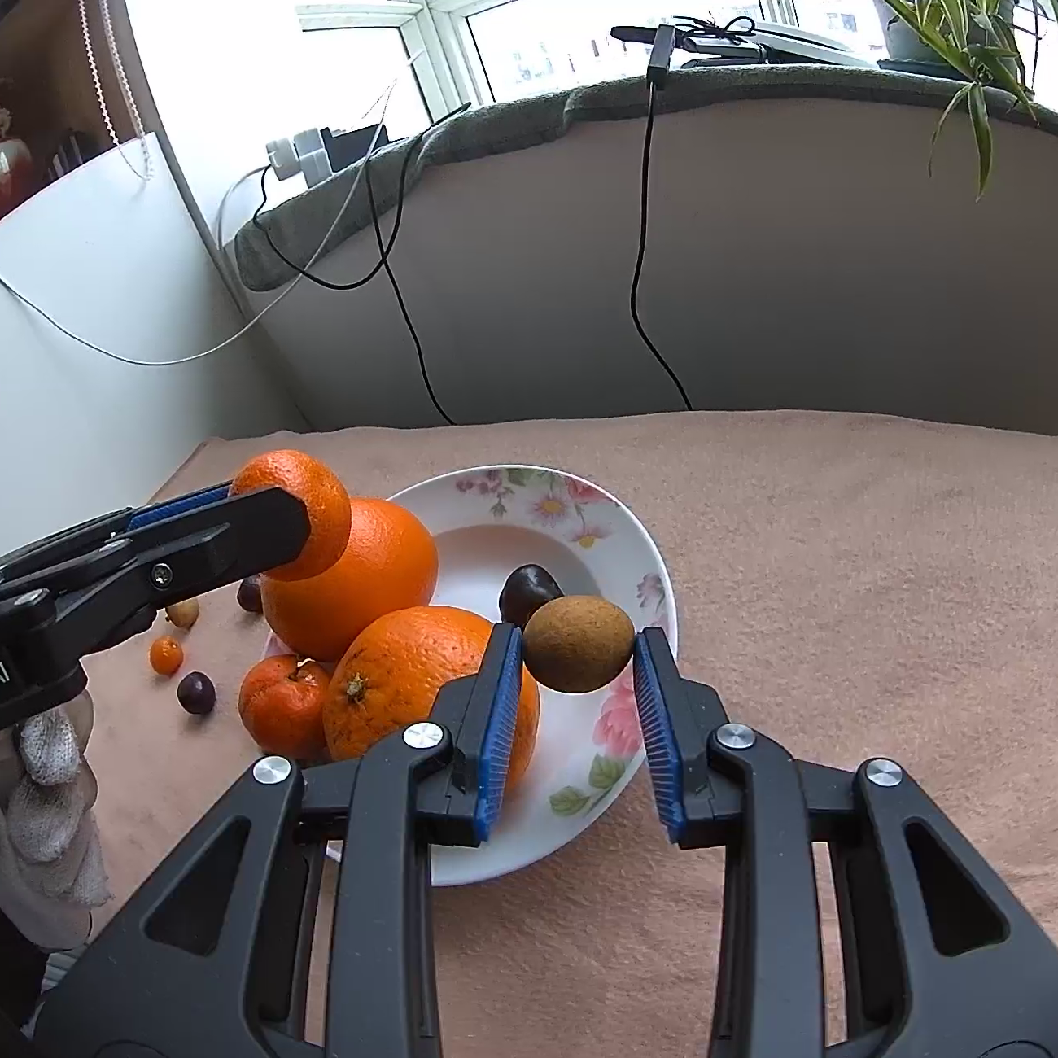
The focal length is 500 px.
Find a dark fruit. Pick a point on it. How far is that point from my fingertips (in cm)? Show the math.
Where the fingertips would meet: pixel (576, 652), depth ≈ 12.9 cm
Dark fruit: pixel (528, 590), depth ≈ 18.7 cm
Forward = object depth − fingertip depth = 18.7 − 12.9 = 5.8 cm
Right of the fingertips ≈ -1.7 cm
Down from the fingertips ≈ -0.8 cm
Total distance = √(forward² + right² + down²) = √(5.8² + (-1.7)² + (-0.8)²) = 6.1 cm
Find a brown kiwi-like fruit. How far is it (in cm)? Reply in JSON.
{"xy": [577, 643], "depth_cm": 11.3}
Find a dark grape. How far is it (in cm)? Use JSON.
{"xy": [195, 692], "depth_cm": 20.5}
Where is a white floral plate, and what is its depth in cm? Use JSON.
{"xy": [633, 538], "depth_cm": 18.4}
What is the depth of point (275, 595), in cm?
16.3
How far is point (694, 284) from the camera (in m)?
0.343
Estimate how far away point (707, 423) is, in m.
0.263
